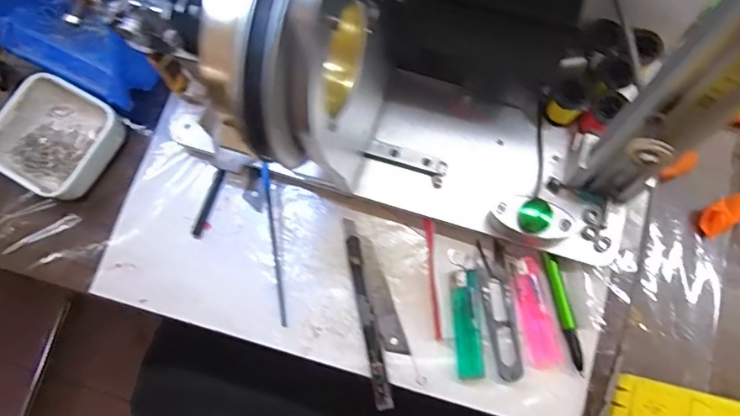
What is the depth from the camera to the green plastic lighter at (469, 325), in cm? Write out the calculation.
Edge pixels: (461, 270), (471, 380)
Physical size across the line of sight ~ 8.1 cm
Apparent size = sqrt((471 - 461)**2 + (380 - 270)**2) = 110 px
Focal length ~ 520 px
Distance = focal length * physical size / apparent size = 520 * 8.1 / 110 = 38.3 cm
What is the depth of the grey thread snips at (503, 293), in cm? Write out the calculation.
Edge pixels: (480, 242), (507, 382)
Physical size across the line of sight ~ 10.6 cm
Apparent size = sqrt((507 - 480)**2 + (382 - 242)**2) = 143 px
Distance = focal length * physical size / apparent size = 520 * 10.6 / 143 = 38.5 cm
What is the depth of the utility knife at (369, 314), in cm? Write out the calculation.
Edge pixels: (352, 234), (385, 410)
Physical size across the line of sight ~ 13.2 cm
Apparent size = sqrt((385 - 352)**2 + (410 - 234)**2) = 179 px
Distance = focal length * physical size / apparent size = 520 * 13.2 / 179 = 38.3 cm
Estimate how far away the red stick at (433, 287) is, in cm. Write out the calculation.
Edge pixels: (428, 218), (437, 341)
Physical size across the line of sight ~ 9.2 cm
Apparent size = sqrt((437 - 428)**2 + (341 - 218)**2) = 123 px
Distance = focal length * physical size / apparent size = 520 * 9.2 / 123 = 38.9 cm
